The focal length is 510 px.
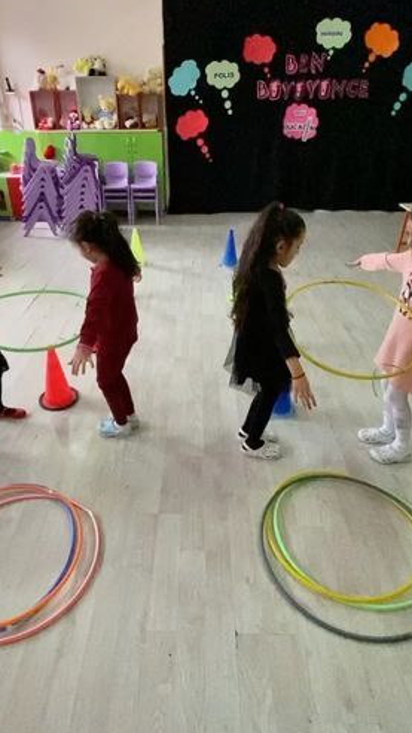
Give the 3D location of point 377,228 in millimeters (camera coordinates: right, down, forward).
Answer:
(1860, -1505, 5578)

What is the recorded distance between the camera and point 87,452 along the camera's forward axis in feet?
7.43

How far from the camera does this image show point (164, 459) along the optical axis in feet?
7.35

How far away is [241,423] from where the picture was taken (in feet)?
8.13

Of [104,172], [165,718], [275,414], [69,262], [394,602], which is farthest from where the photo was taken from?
[104,172]

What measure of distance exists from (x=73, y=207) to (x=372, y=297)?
3.17 metres

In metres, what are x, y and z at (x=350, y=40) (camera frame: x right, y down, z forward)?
(1.55, -3.50, 5.40)

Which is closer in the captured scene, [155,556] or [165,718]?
[165,718]

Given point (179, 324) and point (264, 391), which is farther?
point (179, 324)

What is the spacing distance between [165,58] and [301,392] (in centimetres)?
499

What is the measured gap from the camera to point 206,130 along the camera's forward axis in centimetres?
575

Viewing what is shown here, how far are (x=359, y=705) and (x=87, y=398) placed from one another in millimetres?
1751

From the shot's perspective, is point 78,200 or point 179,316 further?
point 78,200

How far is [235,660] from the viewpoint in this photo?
4.98 ft

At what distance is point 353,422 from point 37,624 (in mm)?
1627

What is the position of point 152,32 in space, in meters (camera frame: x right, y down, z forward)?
(-0.58, -3.61, 5.34)

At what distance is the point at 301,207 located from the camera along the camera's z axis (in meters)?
6.26

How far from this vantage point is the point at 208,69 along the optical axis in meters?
5.44

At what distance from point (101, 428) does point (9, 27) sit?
5.25 meters

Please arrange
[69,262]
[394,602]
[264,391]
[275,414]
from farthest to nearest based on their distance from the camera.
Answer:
1. [69,262]
2. [275,414]
3. [264,391]
4. [394,602]

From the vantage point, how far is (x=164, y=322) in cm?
341

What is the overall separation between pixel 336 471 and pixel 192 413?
74 centimetres

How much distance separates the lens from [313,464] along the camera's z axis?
7.36 ft
